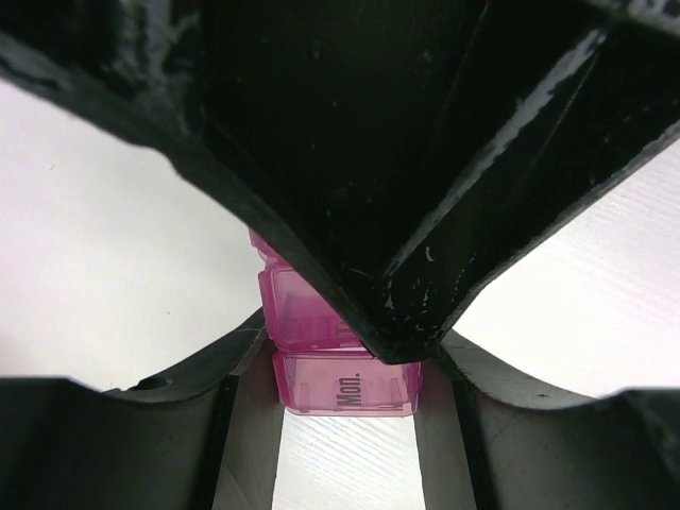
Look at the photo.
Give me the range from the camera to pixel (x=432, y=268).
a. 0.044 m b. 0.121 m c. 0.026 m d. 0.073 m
d
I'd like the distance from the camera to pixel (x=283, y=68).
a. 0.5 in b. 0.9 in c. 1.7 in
c
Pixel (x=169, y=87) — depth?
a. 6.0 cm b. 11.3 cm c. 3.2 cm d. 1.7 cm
c
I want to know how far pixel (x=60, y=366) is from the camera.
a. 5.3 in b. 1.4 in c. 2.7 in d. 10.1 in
d
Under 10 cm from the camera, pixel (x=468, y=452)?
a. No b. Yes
b
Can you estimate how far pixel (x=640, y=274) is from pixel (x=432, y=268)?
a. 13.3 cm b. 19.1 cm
b
